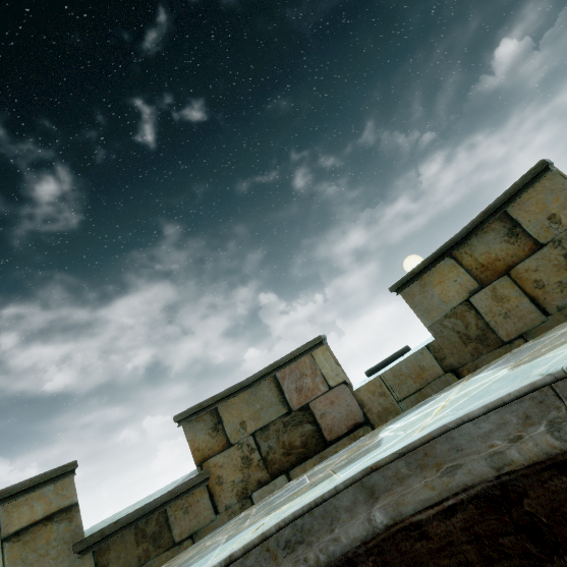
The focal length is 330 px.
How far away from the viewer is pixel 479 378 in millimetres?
3204

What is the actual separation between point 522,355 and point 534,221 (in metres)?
1.57

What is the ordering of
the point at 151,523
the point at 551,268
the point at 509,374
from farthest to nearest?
the point at 151,523
the point at 551,268
the point at 509,374

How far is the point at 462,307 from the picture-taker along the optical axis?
13.5 ft

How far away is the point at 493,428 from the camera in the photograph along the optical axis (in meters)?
1.62

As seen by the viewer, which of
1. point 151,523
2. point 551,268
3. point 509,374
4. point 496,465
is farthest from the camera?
point 151,523

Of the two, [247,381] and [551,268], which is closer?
[551,268]

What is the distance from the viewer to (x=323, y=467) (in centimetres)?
370

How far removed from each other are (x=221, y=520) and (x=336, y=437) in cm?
174

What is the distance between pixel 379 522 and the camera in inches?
67.3

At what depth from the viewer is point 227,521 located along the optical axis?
411 centimetres

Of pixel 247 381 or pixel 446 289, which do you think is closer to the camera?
pixel 446 289

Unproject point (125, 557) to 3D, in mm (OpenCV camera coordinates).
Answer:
(-1739, 3004, 3691)

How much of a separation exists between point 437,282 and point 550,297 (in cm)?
115

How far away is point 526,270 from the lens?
12.1 ft

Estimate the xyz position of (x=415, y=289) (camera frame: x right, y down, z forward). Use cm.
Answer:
(180, 8, 448)

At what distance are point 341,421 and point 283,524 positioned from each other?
285cm

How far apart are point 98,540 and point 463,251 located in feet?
17.6

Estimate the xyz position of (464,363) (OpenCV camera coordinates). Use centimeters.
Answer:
(224, 99, 412)

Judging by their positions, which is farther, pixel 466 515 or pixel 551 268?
pixel 551 268

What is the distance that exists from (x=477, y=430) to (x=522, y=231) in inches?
116

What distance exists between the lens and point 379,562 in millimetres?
1695

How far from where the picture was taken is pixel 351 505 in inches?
72.4
